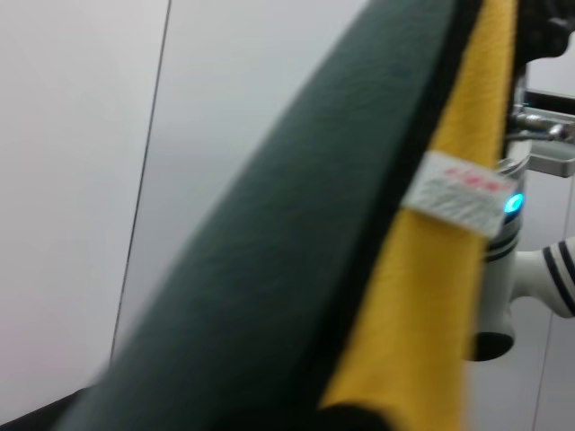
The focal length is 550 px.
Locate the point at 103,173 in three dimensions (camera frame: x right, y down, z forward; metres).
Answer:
(-0.219, -0.055, 0.678)

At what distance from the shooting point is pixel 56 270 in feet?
2.02

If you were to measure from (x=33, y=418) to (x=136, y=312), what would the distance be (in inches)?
8.63

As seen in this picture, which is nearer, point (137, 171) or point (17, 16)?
point (17, 16)

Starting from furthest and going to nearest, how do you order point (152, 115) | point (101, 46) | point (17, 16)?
1. point (152, 115)
2. point (101, 46)
3. point (17, 16)

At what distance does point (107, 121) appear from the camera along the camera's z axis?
670mm

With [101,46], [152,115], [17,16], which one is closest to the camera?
[17,16]

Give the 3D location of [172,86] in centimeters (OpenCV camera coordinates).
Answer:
(-15.5, -18.7, 77.9)

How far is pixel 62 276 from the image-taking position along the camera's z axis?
2.058 ft

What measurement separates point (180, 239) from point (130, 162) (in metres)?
0.12

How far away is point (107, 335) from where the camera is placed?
0.74 metres

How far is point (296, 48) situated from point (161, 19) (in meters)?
0.19

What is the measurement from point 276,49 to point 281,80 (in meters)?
0.04

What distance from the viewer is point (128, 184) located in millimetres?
737

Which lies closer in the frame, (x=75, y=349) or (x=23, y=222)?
(x=23, y=222)

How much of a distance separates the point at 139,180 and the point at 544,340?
589mm

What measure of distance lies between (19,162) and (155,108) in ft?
0.91

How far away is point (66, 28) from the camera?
576 millimetres

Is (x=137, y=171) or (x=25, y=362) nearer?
(x=25, y=362)

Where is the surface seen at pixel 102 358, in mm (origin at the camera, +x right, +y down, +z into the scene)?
(-240, 190, 742)

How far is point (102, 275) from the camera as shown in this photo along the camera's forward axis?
70.9cm

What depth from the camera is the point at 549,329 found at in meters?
0.73

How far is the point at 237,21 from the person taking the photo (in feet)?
2.54
